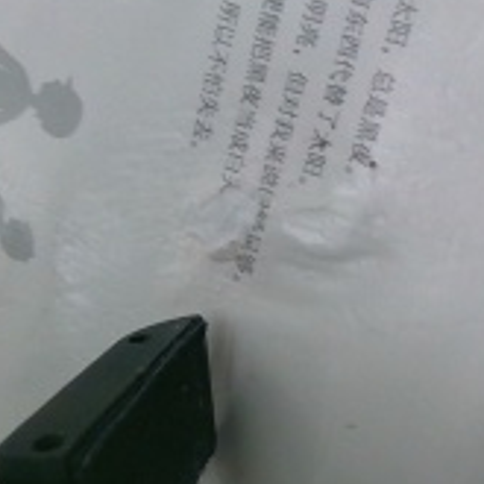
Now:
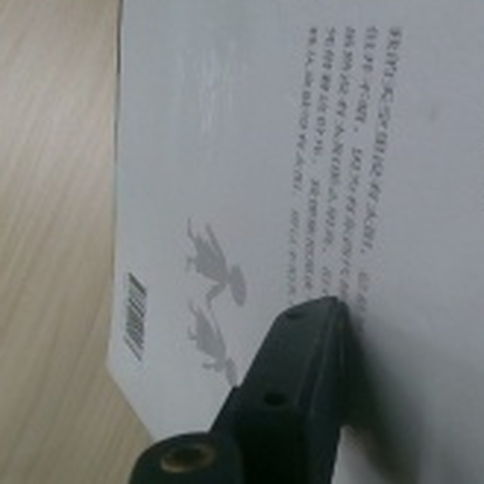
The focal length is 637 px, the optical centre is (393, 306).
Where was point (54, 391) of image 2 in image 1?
out of view
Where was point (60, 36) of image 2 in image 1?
out of view
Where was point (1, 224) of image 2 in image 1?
out of view
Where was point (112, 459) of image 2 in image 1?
out of view
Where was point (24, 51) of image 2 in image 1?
out of view
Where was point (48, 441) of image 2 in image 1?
out of view
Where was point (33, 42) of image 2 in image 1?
out of view
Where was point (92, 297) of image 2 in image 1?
out of view
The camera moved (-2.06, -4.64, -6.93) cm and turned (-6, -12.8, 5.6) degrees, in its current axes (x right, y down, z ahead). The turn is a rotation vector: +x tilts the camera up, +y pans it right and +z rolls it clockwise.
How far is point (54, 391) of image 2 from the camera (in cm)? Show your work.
Match in image 1: out of view, so can't triangulate
Depth ≈ 29.1 cm
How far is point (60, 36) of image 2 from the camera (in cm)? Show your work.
Match in image 1: out of view, so can't triangulate
Depth ≈ 35.3 cm
